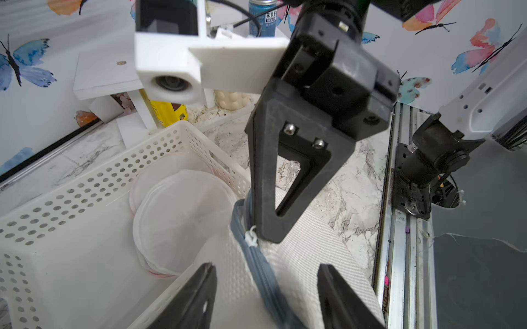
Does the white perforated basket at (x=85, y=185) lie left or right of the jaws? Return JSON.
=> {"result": "left"}
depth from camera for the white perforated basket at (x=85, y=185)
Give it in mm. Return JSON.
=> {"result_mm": 313}
